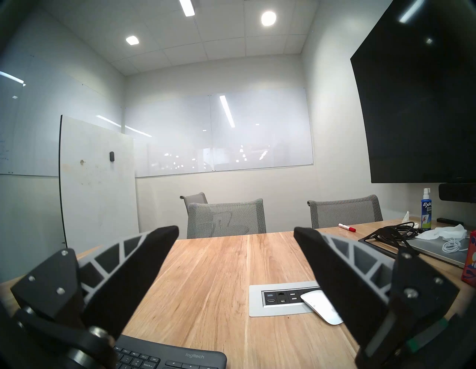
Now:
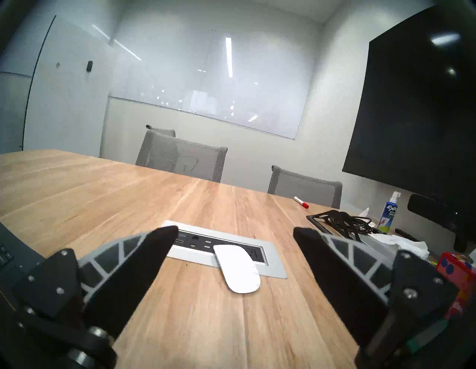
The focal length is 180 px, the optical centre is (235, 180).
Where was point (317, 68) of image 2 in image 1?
[309, 94]
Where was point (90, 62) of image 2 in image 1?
[111, 152]
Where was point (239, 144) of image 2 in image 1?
[261, 186]
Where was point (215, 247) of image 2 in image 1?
[302, 296]
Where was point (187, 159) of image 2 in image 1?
[230, 219]
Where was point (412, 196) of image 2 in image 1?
[440, 186]
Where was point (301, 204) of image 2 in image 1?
[348, 229]
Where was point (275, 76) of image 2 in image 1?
[274, 115]
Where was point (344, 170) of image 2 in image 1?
[373, 181]
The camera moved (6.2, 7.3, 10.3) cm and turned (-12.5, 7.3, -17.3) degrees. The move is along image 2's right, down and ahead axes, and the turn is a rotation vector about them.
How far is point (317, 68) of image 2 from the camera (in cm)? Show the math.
In image 1: (309, 94)
Lens distortion: too large to triangulate
Depth by eye: about 224.0 cm
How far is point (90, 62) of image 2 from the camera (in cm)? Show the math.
In image 1: (111, 152)
Lens distortion: too large to triangulate
Depth by eye: about 169.0 cm
